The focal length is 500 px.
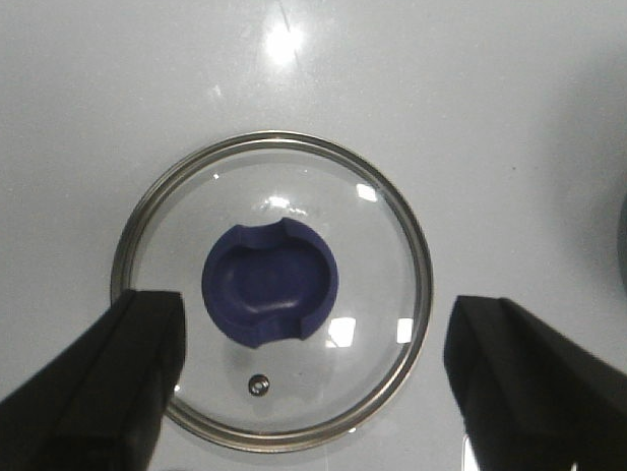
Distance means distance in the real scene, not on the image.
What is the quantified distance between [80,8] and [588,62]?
0.312 meters

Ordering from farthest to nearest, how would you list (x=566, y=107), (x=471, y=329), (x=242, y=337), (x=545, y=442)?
(x=566, y=107) → (x=242, y=337) → (x=471, y=329) → (x=545, y=442)

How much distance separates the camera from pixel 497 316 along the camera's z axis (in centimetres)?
10.0

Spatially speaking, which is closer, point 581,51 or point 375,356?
point 375,356

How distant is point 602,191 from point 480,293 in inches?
3.74

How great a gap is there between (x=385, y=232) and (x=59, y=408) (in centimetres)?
23.0

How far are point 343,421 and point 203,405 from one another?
0.249 feet

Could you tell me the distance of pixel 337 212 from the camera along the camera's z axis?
0.946 feet

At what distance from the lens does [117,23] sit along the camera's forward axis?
300mm

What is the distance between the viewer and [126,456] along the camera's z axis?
0.074m

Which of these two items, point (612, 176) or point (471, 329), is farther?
point (612, 176)

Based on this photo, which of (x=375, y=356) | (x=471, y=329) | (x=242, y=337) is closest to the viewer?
(x=471, y=329)

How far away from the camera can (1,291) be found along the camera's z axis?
0.916ft

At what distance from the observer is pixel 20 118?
0.956 feet

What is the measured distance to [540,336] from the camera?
8.8 cm

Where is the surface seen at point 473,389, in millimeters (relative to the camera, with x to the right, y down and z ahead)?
(29, 28, 94)

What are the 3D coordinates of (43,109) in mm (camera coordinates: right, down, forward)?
(-159, -74, 292)

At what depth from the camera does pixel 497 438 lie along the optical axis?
83 millimetres

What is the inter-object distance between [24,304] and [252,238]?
14.3cm

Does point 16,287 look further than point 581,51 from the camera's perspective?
No

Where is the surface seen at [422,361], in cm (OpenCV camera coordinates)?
(6.0, 6.9, 27.8)

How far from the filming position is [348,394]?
0.276 m

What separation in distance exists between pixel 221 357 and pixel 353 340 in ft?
0.240
